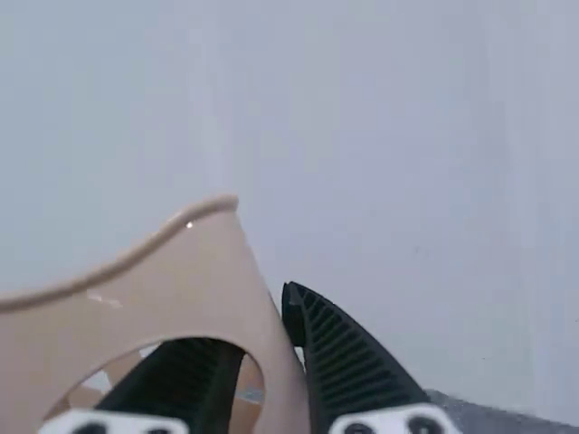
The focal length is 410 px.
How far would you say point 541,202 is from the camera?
38.9 cm

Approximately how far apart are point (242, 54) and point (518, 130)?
26.9cm

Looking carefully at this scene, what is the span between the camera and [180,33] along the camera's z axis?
381 mm

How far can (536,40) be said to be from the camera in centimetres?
37.0

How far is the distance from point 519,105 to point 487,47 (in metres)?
0.061

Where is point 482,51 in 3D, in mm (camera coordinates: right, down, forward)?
(170, -153, 378)

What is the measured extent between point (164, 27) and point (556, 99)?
1.205 feet

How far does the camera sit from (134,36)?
38.1 centimetres

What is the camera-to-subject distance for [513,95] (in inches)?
14.96

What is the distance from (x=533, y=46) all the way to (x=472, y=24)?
0.058 metres

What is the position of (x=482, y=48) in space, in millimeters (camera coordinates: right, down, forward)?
(170, -156, 378)

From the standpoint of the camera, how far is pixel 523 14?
369 mm

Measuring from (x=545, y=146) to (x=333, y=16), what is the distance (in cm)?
23.1

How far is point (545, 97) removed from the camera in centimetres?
37.5

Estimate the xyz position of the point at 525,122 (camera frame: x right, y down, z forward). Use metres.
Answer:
(0.211, -0.089, 0.382)

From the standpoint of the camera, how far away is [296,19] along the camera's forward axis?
380 mm

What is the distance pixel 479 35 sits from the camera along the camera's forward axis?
0.376 metres
